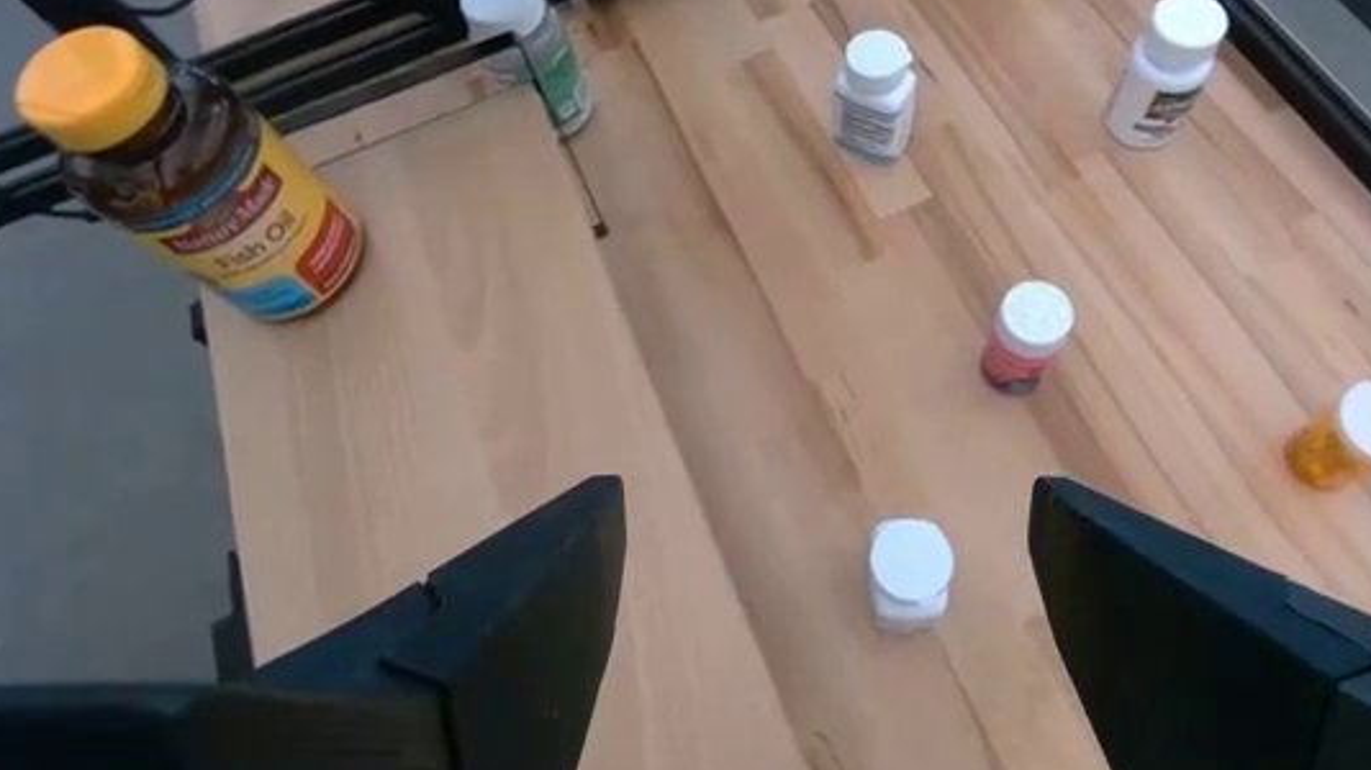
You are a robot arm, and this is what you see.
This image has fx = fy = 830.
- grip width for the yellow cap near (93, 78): 0.047 m.
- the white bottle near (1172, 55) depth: 0.498 m.
